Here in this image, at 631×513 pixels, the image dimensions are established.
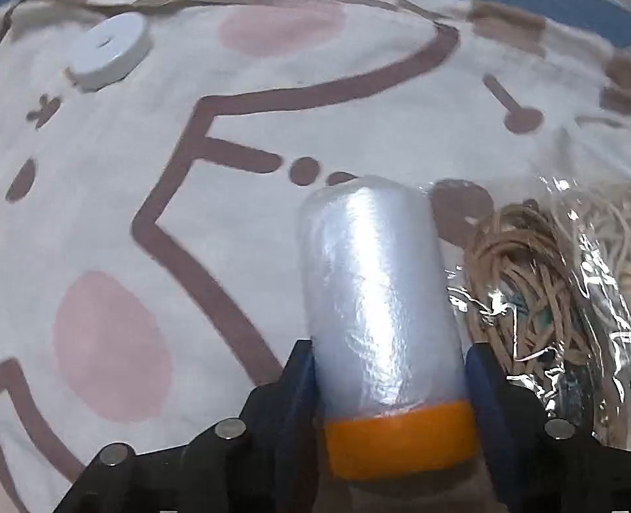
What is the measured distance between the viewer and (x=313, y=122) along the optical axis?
0.146 metres

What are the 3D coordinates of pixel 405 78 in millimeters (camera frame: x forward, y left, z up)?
(150, -35, 72)

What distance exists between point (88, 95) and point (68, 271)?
3.85 inches

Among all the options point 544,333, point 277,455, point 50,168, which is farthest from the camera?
point 50,168

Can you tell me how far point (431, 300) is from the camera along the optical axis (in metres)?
0.109

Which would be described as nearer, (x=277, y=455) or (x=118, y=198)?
(x=277, y=455)

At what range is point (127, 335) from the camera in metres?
0.121

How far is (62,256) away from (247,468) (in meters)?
0.113

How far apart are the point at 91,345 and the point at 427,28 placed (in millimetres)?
188

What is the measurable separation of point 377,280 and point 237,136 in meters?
0.079

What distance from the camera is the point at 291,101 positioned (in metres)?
0.151

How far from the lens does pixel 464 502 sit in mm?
97

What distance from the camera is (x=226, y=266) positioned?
5.03 inches

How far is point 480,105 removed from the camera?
0.142 m

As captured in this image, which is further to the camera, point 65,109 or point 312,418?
point 65,109

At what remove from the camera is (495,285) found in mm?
116

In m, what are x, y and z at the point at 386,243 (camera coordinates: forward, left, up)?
(0.113, -0.020, 0.004)
